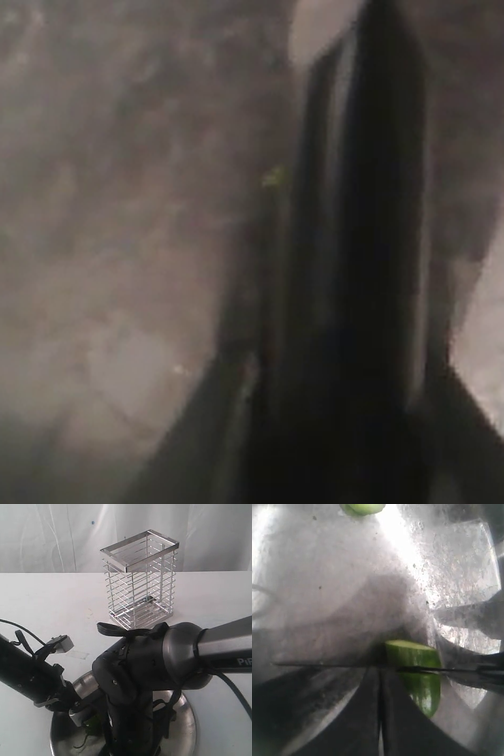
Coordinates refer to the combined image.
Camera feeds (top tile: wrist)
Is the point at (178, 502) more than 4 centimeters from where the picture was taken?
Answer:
yes
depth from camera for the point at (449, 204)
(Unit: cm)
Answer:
11.3
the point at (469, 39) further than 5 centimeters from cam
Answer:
yes
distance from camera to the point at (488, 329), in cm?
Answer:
12.2
